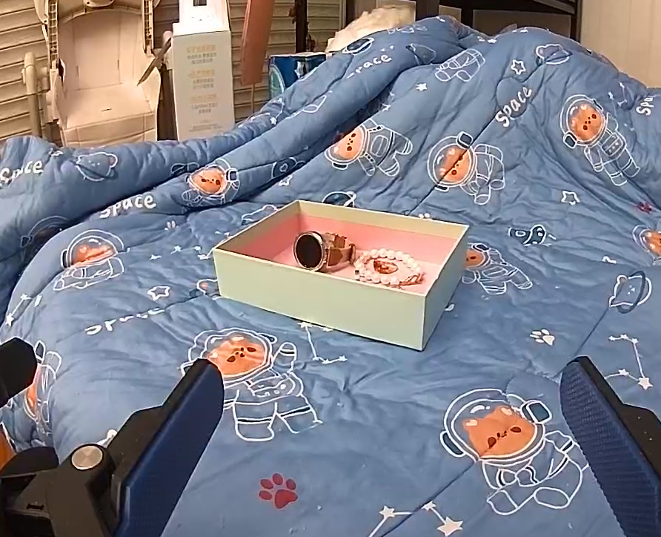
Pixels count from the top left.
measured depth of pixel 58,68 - 116.0 centimeters.
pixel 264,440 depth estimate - 25.9 centimeters.
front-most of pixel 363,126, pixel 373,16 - Pixel 363,126.
